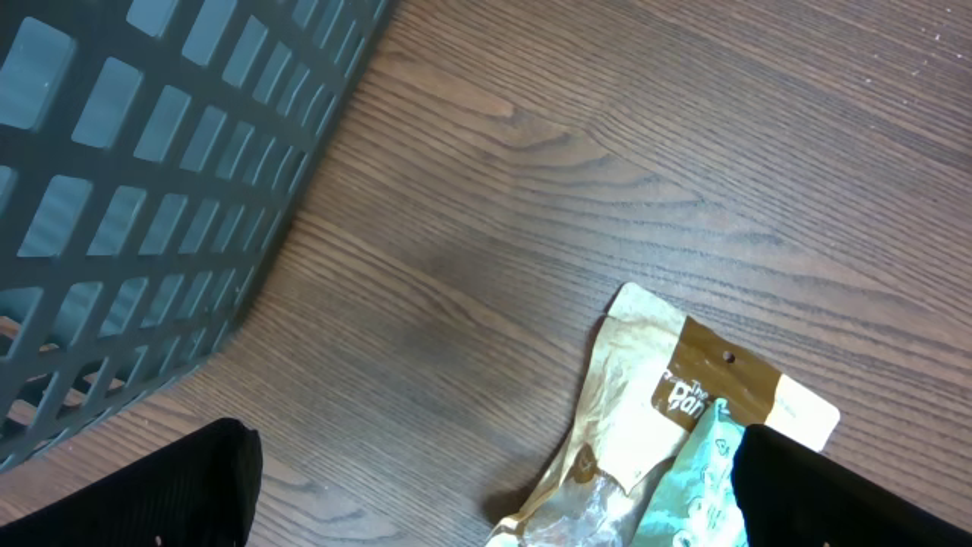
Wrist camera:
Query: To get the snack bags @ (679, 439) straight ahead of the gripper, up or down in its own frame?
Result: down
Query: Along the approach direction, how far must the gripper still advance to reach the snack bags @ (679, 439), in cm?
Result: 14.4
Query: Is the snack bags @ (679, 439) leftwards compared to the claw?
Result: Nope
